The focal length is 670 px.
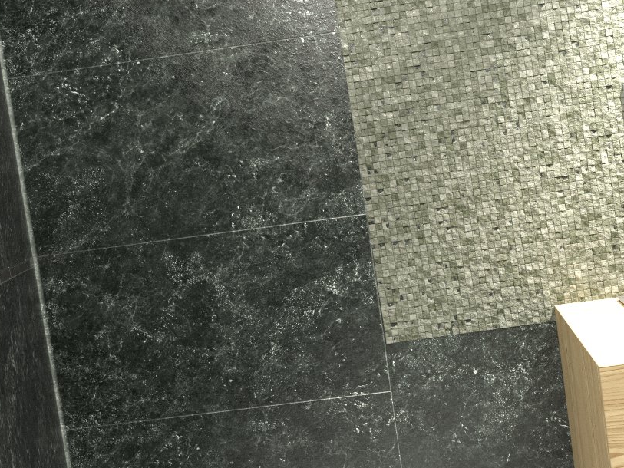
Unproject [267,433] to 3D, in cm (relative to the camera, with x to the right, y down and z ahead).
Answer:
(-13, 62, 216)

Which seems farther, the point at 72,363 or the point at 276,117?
the point at 72,363

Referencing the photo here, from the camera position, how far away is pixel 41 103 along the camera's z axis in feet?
7.26

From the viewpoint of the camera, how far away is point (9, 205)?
198 centimetres

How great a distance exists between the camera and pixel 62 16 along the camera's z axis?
7.13 feet

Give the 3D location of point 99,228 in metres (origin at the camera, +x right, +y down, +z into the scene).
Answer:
(-0.64, -0.02, 2.21)

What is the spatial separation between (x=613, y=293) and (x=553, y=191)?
357 millimetres

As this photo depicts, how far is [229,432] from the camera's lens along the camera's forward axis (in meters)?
2.18

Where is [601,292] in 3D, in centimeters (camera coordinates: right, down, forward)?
(86, 18, 190)

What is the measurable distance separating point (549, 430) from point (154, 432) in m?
1.22

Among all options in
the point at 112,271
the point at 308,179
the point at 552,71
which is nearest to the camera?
the point at 552,71

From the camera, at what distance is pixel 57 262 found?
2.25m

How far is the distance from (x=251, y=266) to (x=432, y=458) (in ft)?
2.66

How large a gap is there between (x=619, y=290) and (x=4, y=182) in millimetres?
1739

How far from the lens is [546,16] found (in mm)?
1859

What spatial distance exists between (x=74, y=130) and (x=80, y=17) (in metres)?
0.34

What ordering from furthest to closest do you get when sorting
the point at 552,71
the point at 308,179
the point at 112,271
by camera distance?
the point at 112,271 → the point at 308,179 → the point at 552,71

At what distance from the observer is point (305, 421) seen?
213 centimetres

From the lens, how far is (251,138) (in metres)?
2.08

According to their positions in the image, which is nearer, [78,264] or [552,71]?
[552,71]

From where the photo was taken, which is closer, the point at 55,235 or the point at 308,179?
the point at 308,179

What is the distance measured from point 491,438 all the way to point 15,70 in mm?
1833

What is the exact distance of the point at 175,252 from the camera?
217cm
